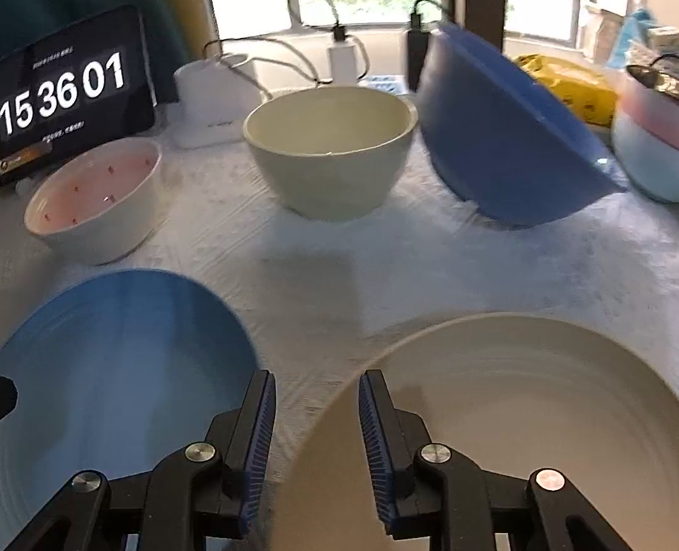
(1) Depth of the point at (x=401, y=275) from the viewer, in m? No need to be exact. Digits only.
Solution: 0.23
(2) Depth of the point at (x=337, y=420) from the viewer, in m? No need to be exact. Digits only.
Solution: 0.14
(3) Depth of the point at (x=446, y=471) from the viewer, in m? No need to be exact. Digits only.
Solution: 0.07
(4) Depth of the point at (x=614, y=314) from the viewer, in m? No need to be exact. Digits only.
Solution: 0.19
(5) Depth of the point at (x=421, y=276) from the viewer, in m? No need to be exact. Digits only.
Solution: 0.23
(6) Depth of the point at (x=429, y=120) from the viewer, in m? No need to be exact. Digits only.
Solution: 0.21
